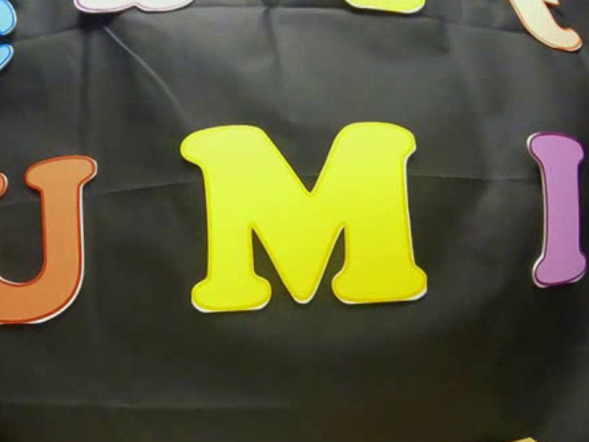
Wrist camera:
Need depth of the surface at (32,159) from the camera. In centimetres, please. No need to be exact. Answer in JSON. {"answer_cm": 57}
How far does the surface at (41,350) lie from the point of view of this shot? In centimetres, please. No need to be exact. Answer in JSON. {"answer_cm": 52}
How far is the surface at (47,360) from where the picture was taken? In centimetres, please. No need to be exact. Answer in JSON. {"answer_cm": 52}
What's the distance from my viewpoint to the surface at (253,286)? In centimetres, please. No need to be exact. Answer in JSON. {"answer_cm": 55}
Checking: how far is the surface at (168,143) from my camera right now? In centimetres, please. No need to be exact. Answer in JSON. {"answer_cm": 58}
Not the pixel distance, the real one: how far is the surface at (21,181) from the surface at (32,159)? In centimetres, please. No need to be exact. Answer in JSON. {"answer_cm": 4}
From this vantage point, how far off is the surface at (53,432)? In centimetres, please. No need to be exact. Answer in JSON. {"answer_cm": 50}
